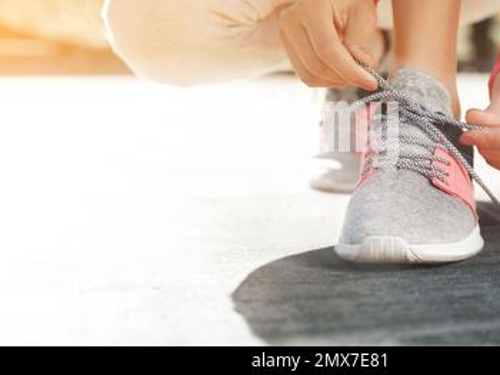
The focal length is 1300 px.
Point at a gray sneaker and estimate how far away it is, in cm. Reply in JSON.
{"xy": [415, 183], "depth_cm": 86.7}
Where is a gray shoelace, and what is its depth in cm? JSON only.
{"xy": [425, 142], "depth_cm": 88.4}
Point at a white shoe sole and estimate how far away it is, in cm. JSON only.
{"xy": [410, 251], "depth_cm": 84.0}
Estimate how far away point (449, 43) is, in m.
0.908
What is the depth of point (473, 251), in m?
0.880
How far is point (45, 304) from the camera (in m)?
0.796
